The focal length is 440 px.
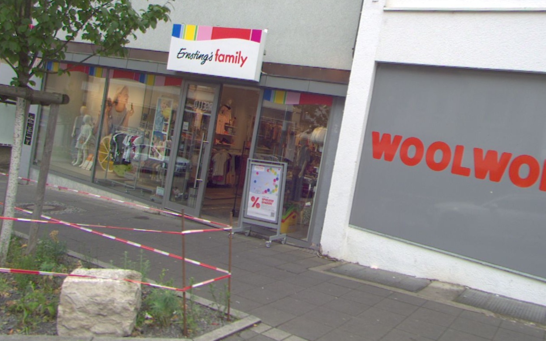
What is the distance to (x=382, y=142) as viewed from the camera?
6436 millimetres

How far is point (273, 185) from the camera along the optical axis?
732cm

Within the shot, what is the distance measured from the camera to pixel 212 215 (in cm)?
925

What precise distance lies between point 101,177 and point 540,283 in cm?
916

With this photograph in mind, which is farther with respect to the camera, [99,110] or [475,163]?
[99,110]

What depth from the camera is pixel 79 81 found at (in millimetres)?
11960

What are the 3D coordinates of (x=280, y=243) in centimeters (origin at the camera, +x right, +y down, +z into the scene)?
(13, 118, 746)

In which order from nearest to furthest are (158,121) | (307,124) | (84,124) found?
(158,121) < (84,124) < (307,124)

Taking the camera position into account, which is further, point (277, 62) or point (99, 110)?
point (99, 110)

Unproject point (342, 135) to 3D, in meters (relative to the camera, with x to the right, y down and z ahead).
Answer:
(1.06, -0.52, 6.69)

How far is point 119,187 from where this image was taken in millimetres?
10708

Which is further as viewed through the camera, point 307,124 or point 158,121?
point 307,124

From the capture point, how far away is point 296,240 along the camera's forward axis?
7291 millimetres

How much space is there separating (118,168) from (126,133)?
3.07ft

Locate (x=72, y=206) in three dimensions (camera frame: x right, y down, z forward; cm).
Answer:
(-391, 69, 907)

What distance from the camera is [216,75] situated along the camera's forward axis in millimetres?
7770

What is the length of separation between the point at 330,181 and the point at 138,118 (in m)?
6.06

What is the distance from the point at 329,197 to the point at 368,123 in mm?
1281

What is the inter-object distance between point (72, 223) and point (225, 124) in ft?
20.0

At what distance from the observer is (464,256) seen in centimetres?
564

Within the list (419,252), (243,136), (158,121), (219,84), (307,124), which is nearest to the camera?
(419,252)

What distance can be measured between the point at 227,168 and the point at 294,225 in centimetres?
335

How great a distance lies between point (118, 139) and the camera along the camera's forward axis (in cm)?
987
